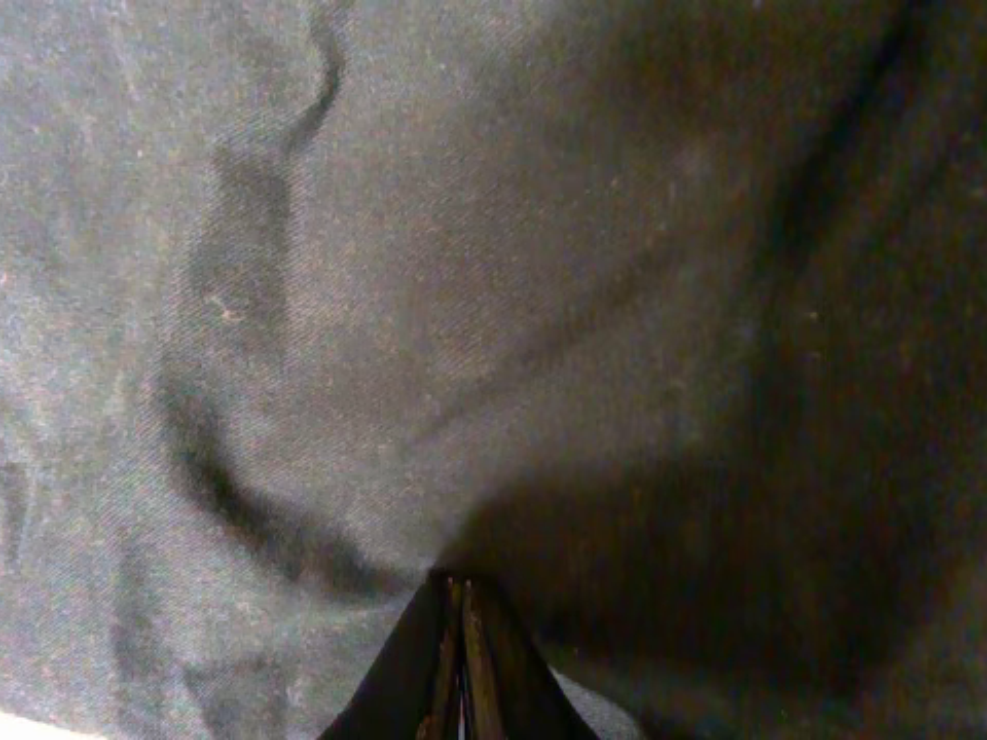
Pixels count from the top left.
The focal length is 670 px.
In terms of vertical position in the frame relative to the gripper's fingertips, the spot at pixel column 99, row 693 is further down.
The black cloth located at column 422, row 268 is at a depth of 100 mm.
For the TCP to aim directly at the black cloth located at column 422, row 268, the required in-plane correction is 5 mm left and 43 mm up.
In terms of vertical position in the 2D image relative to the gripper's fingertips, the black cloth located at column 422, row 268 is further up.
